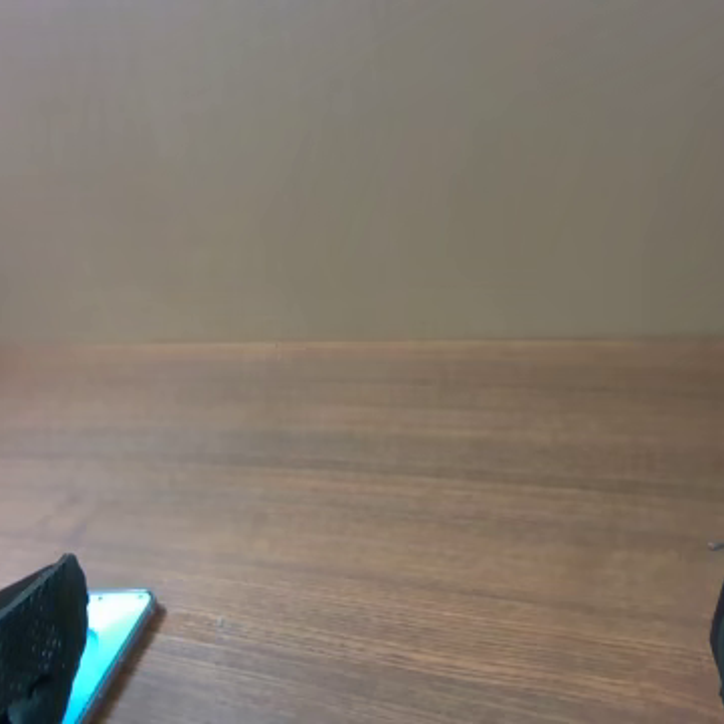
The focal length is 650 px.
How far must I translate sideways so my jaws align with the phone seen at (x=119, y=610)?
left: 15.6 cm
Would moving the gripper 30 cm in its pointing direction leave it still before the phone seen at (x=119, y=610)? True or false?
false
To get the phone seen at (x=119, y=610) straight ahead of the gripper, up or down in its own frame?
down
